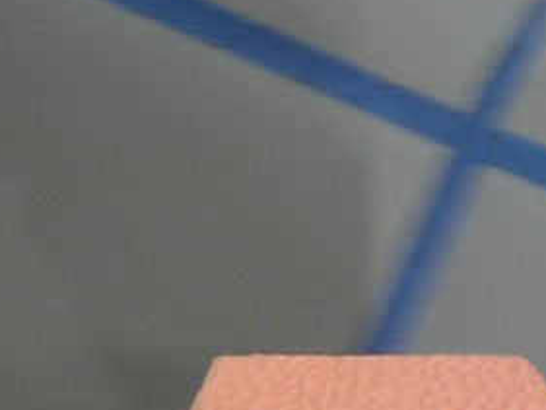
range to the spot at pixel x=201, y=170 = 22.7 cm
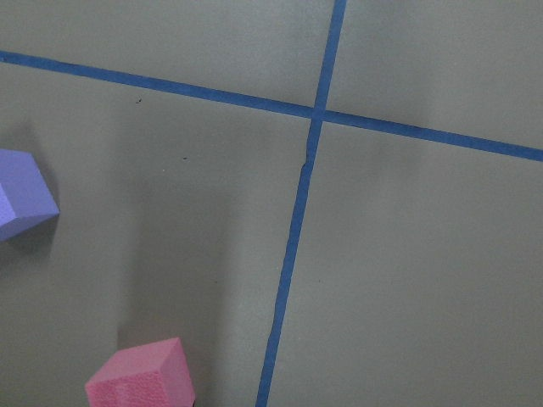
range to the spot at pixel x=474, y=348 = 35.1 cm
